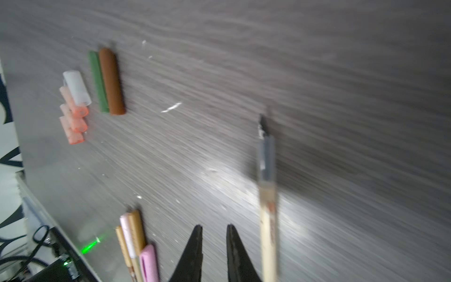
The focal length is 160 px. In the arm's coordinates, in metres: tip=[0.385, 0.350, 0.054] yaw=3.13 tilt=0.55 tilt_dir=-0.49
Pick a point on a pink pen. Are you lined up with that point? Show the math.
Pink pen: at (148, 256)
Going straight down, the gripper lands at: (240, 201)
Error right in the picture ≈ -0.111 m
Error up in the picture ≈ -0.097 m
Picture right, in the arm's axes = (cos(yaw), sin(yaw)) = (cos(3.13), sin(3.13)) = (-1.000, 0.012)
Picture up, in the arm's axes = (-sin(yaw), cos(yaw)) = (-0.012, -1.000)
Move = error right × picture right + error up × picture up = -0.111 × (-1.000, 0.012) + (-0.097) × (-0.012, -1.000) = (0.112, 0.096) m
Target = tip + move = (0.385, 0.350) + (0.112, 0.096) = (0.497, 0.446) m
Distance to move = √(0.112² + 0.096²) = 0.148 m
Lined up (within 0.02 m)? 0.148 ≥ 0.02, so no
